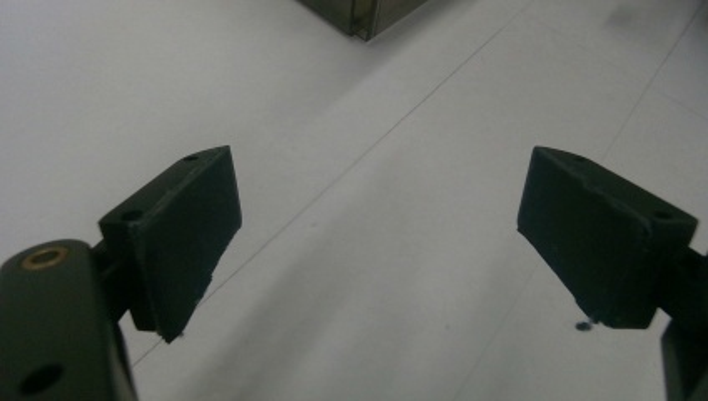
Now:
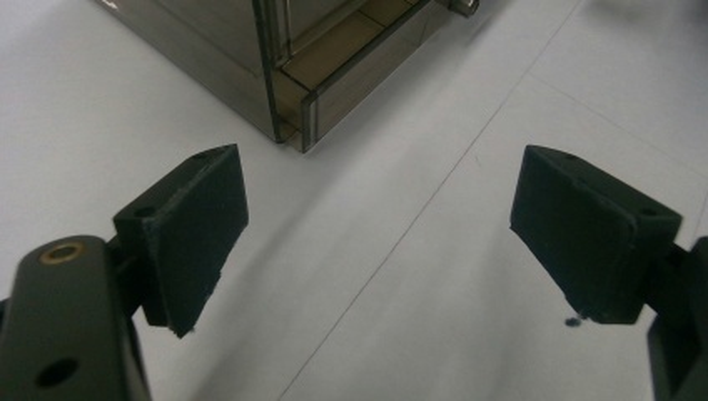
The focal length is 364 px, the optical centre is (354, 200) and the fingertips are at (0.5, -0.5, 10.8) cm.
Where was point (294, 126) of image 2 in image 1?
[362, 25]
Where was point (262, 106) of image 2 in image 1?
[342, 11]
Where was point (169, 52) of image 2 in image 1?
out of view
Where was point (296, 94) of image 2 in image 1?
[368, 3]
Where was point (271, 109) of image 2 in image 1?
[351, 13]
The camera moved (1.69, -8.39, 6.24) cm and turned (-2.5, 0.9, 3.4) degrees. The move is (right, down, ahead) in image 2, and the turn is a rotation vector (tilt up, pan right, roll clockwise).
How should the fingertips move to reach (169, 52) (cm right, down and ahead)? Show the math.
Same point in image 1: out of view, so can't triangulate
Estimated depth ~ 14.8 cm
Right of the camera = (x - centre x) * depth / focal length = (169 - 354) * 14.8 / 364 = -7.5 cm
Down from the camera = (y - centre y) * depth / focal length = (52 - 200) * 14.8 / 364 = -6.0 cm
From the fingertips = (right, down, depth) - fingertips = (-7.5, -6.0, 14.8) - (0.5, -0.5, 10.8) = (-8.0, -5.5, 4.0) cm
Would the fingertips close on that exact spot? no
